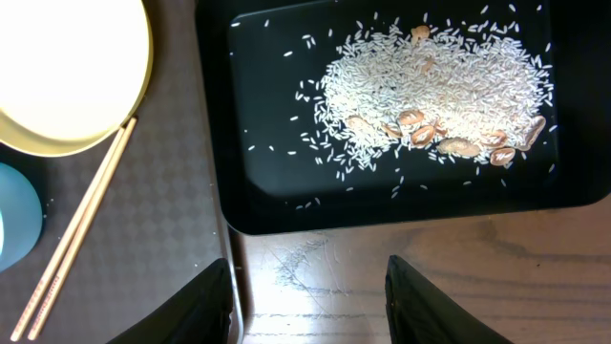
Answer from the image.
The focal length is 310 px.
Left/right offset of the black tray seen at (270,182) with respect to the end effector?
a: 2.8 centimeters left
b: 2.8 centimeters right
a: 2.8 centimeters left
What forward distance along the approach axis separates the fingertips from the black tray?
a: 16.4 centimeters
b: 10.0 centimeters
a: 16.4 centimeters
